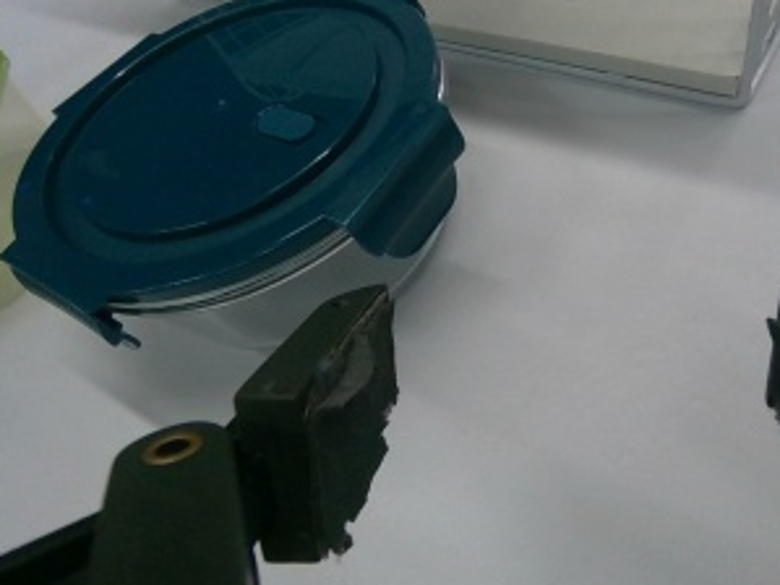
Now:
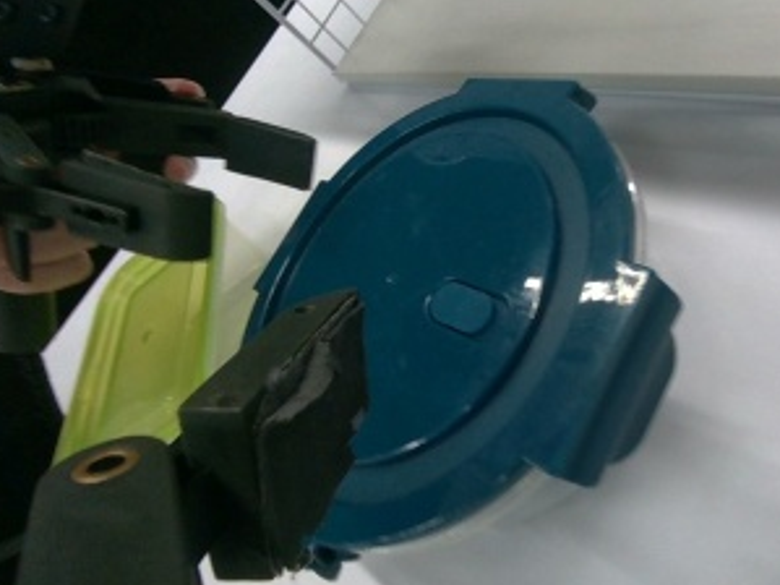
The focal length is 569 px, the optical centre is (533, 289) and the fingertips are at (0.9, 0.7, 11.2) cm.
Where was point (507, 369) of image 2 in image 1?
[319, 166]
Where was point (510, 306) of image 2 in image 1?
[329, 125]
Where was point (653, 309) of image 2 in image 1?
[444, 135]
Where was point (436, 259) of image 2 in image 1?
[268, 92]
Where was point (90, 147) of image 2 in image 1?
out of view
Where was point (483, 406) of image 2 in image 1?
[293, 192]
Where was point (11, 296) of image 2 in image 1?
out of view
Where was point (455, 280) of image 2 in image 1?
[283, 106]
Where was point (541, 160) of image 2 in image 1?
[374, 39]
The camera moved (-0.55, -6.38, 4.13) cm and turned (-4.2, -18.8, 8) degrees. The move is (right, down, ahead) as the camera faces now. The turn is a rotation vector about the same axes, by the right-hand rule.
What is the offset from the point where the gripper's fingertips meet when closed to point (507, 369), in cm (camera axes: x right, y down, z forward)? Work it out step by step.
In image 1: (319, 166)
Lens distortion: small
Without the rotation = (319, 166) rotated by (4.2, 18.8, -8) degrees = (496, 148)
Shift in y = 148 - 369 = -221 px
Pixels from centre = 148 - 289 = -141 px
Depth = (focal length * move down - pixels from centre * move ahead) / shift = (569 * (-6.38) - (-141) * 4.13) / (-221) = (-3630.22 - (-582.33)) / (-221) = -3047.89 / (-221) = 13.8 cm
Right of the camera = (x - centre x) * depth / focal length = (507 - 533) * 13.8 / 569 = -0.6 cm
Down from the camera = (y - centre y) * depth / focal length = (369 - 289) * 13.8 / 569 = 1.9 cm
From the fingertips = (right, down, depth) - fingertips = (-0.6, 1.9, 13.8) - (0.9, 0.7, 11.2) = (-1.5, 1.2, 2.6) cm
Between the fingers? no
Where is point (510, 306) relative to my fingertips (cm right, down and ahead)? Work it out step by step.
In image 1: (329, 125)
Lens distortion: small
Without the rotation = (329, 125) rotated by (4.2, 18.8, -8) degrees = (499, 107)
Shift in y = 107 - 306 = -199 px
Pixels from centre = 107 - 289 = -182 px
Depth = (focal length * move down - pixels from centre * move ahead) / shift = (569 * (-6.38) - (-182) * 4.13) / (-199) = (-3630.22 - (-751.66)) / (-199) = -2878.56 / (-199) = 14.5 cm
Right of the camera = (x - centre x) * depth / focal length = (510 - 533) * 14.5 / 569 = -0.6 cm
Down from the camera = (y - centre y) * depth / focal length = (306 - 289) * 14.5 / 569 = 0.4 cm
From the fingertips = (right, down, depth) - fingertips = (-0.6, 0.4, 14.5) - (0.9, 0.7, 11.2) = (-1.5, -0.3, 3.3) cm
Between the fingers? no
